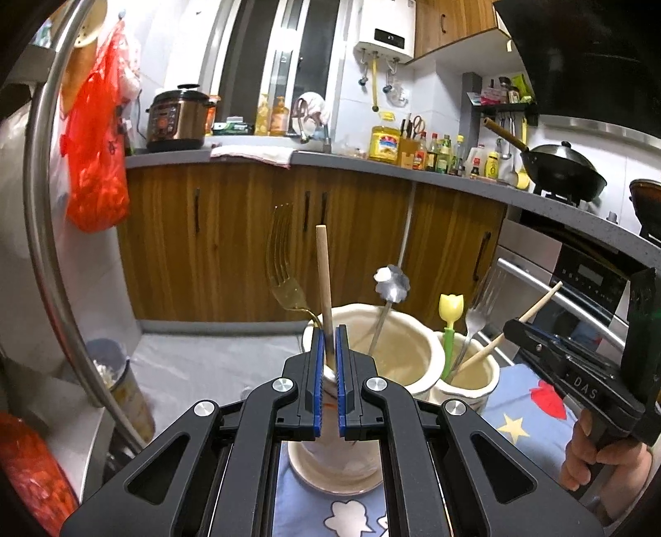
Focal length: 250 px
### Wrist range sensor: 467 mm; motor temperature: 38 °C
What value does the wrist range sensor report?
The wrist range sensor reports 467 mm.

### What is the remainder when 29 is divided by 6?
The remainder is five.

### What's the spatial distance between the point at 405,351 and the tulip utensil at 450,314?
0.073 meters

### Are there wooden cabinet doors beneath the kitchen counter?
Yes, there are wooden cabinet doors beneath the counter.

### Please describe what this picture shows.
A black gripper reaches towards cream-coloured containers holding utensils on a blue patterned surface, with a kitchen in the background.

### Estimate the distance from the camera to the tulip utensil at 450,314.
0.211 meters

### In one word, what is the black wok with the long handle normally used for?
Cooking

